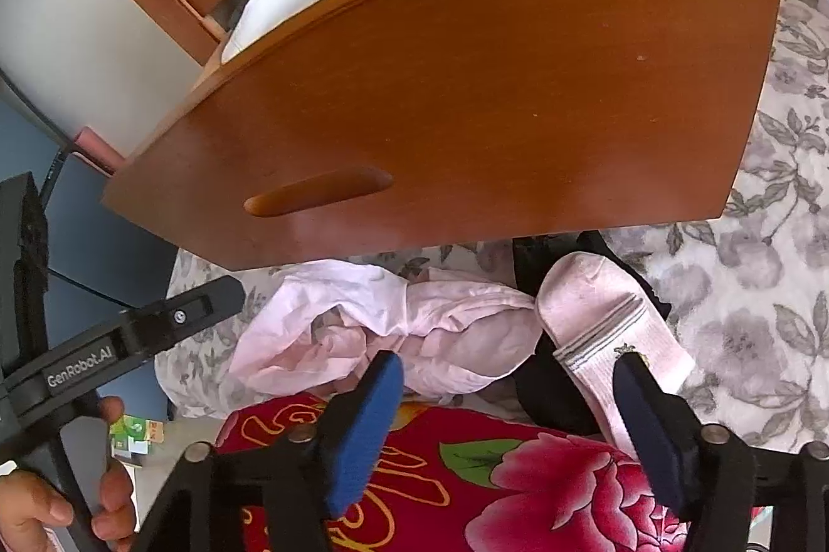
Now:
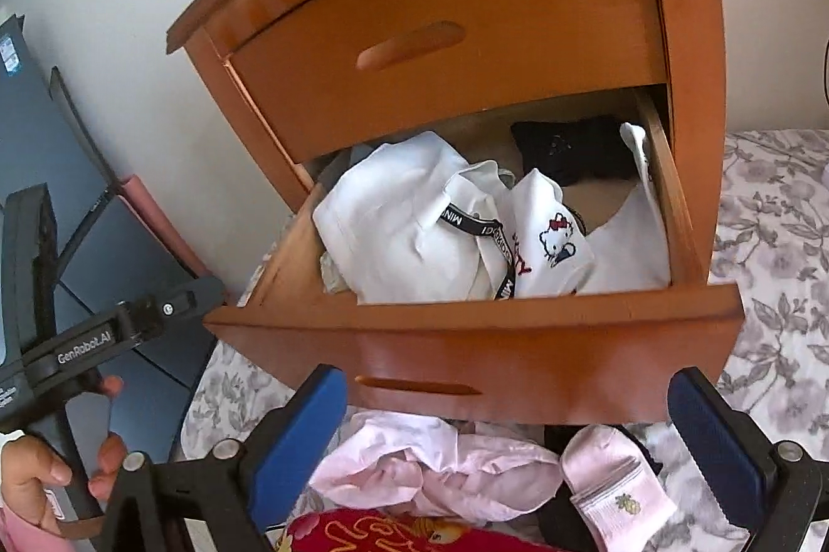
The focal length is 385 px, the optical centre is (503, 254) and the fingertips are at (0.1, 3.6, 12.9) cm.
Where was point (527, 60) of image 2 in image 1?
out of view
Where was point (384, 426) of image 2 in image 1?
[308, 281]
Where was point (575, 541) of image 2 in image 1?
[568, 414]
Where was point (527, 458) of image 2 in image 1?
[493, 304]
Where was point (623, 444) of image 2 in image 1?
[616, 276]
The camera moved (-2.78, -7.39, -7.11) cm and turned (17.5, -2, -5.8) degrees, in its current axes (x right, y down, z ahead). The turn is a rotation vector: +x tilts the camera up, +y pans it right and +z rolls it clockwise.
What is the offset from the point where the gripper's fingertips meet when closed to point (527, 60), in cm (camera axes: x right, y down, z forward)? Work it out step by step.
Same point in image 1: out of view, so can't triangulate
Estimated depth: about 26.3 cm
Right of the camera: about 1.7 cm
Down from the camera: about -14.6 cm
From the fingertips = (right, down, depth) - fingertips = (1.7, -14.6, 26.3) - (0.1, 3.6, 12.9) = (1.6, -18.2, 13.4) cm
Between the fingers? no
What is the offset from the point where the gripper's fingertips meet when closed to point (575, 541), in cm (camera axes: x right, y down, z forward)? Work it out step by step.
Same point in image 1: (568, 414)
Lens distortion: too large to triangulate
Estimated depth: about 26.5 cm
Right of the camera: about 6.3 cm
Down from the camera: about 25.2 cm
From the fingertips = (right, down, depth) - fingertips = (6.3, 25.2, 26.5) - (0.1, 3.6, 12.9) = (6.2, 21.6, 13.6) cm
Between the fingers? no
